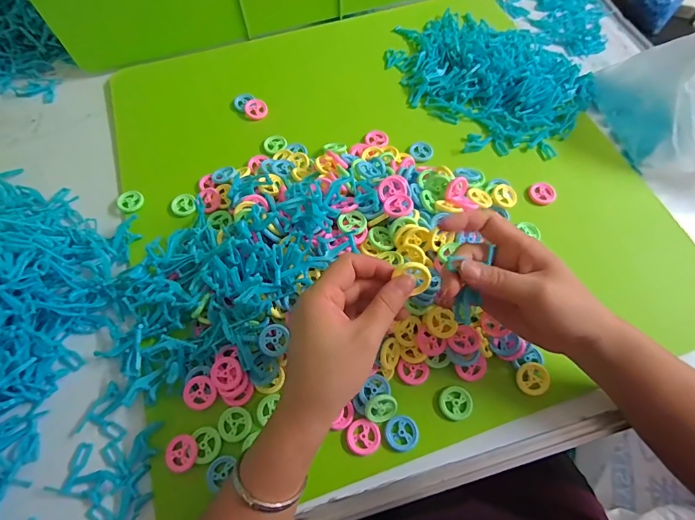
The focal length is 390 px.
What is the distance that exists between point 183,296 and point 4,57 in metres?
0.472

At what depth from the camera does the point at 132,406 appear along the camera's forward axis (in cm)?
36.4

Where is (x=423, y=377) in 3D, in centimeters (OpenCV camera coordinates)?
(7.2, 11.2, 37.0)

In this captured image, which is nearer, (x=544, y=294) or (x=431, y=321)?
(x=544, y=294)

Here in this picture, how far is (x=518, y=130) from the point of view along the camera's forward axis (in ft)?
1.614

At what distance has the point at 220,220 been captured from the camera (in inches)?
17.35

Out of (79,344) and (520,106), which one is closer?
(79,344)

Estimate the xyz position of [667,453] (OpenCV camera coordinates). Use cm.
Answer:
(27.2, 16.4, 33.0)

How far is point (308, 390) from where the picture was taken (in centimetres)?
26.7

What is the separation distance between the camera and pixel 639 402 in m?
0.316

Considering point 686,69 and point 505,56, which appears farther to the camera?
point 505,56

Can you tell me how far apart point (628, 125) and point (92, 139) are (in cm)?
67.5

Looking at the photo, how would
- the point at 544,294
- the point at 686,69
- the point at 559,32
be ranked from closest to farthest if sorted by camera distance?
the point at 544,294
the point at 686,69
the point at 559,32

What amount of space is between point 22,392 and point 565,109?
675 mm

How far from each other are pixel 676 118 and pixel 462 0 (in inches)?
13.48

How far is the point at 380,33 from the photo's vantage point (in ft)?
1.882

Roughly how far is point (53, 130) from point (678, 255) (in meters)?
0.767

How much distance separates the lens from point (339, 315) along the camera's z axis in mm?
282

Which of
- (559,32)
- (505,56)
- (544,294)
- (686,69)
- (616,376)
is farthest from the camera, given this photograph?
(559,32)

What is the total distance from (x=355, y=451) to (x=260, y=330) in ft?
0.456

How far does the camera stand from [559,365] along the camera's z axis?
0.366 metres

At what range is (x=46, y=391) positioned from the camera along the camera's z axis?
0.370 meters

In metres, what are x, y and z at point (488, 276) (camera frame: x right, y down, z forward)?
(0.105, 0.012, 0.290)
